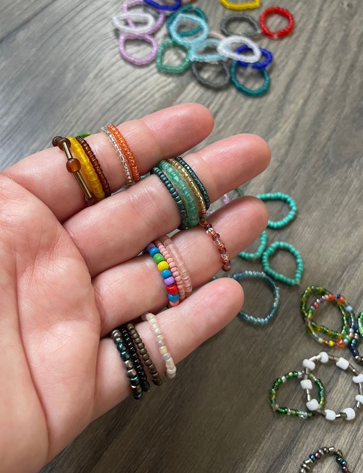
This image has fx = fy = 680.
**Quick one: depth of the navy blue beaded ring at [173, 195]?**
roughly 0.193 m

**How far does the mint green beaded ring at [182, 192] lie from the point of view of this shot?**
roughly 0.192 m

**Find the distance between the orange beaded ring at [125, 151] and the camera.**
roughly 0.196 m

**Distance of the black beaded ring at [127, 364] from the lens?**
roughly 0.180 m

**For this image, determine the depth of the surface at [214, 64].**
roughly 0.253 m

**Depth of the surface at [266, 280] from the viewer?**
roughly 0.220 m

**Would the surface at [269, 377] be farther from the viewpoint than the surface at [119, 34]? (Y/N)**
N

